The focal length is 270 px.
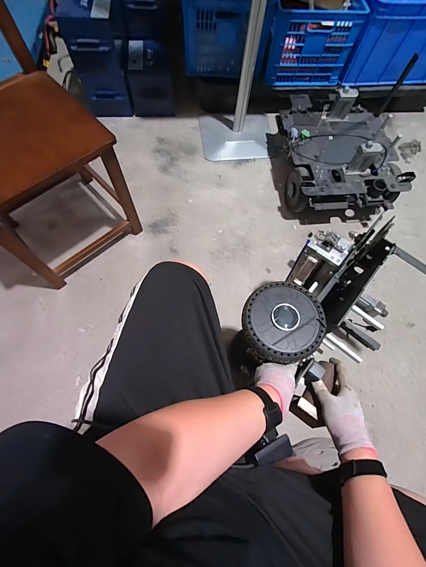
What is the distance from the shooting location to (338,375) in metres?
0.544

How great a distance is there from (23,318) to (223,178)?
93.8 cm

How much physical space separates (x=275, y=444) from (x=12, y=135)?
874mm

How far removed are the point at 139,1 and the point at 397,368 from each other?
1.748 meters

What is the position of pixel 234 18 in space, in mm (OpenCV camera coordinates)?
(80, -1006, 1036)

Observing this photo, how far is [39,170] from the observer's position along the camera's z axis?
25.13 inches

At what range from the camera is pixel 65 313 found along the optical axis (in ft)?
3.078

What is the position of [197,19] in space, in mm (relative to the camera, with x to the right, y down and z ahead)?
(-57, -991, 1023)

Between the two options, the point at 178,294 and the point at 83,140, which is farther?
the point at 83,140

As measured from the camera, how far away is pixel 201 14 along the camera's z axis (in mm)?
1012

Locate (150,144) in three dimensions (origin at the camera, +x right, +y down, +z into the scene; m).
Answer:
(-0.285, -0.631, 1.241)

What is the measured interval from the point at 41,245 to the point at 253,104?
4.294 ft

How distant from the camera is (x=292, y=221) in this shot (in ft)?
3.681

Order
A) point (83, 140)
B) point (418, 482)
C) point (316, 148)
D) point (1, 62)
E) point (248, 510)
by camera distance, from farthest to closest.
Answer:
point (1, 62) → point (316, 148) → point (418, 482) → point (83, 140) → point (248, 510)

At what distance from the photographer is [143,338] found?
43.4 cm

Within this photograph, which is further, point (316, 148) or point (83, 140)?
point (316, 148)

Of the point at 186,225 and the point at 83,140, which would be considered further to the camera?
the point at 186,225

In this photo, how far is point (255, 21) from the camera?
87.3cm

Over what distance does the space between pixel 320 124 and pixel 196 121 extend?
0.588 m

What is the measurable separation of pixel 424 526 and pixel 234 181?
1.146 meters

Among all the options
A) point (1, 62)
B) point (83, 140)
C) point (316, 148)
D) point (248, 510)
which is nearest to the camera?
point (248, 510)

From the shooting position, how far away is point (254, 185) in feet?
3.901

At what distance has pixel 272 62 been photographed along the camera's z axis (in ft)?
3.753
